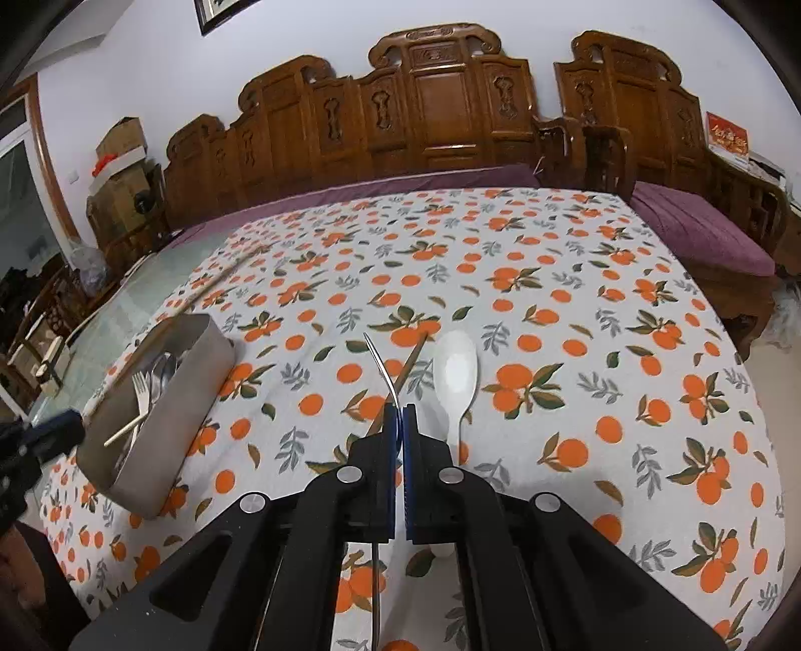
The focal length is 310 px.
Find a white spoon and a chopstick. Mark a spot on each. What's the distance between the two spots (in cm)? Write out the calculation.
White spoon: pixel (454, 355), depth ~ 23.0 cm
Chopstick: pixel (415, 353), depth ~ 25.1 cm
Difference across the image ~ 2.8 cm
Depth difference = 25.1 - 23.0 = 2.1 cm
Straight-line distance = sqrt(difference across the image**2 + depth difference**2) = sqrt(2.8**2 + 2.1**2) = 3.5 cm
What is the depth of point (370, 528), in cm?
6.3
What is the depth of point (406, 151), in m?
1.05
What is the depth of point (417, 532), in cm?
6.3
